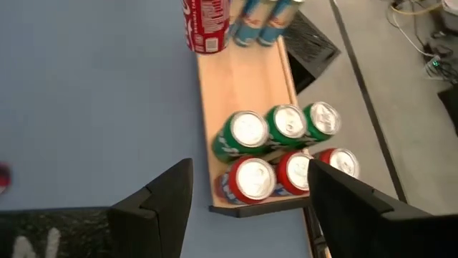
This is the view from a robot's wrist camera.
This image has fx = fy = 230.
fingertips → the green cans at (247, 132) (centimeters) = 21.8
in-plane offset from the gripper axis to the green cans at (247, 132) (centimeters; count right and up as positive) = (1.0, -6.2)
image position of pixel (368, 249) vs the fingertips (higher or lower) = lower
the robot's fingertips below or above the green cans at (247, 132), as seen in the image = below
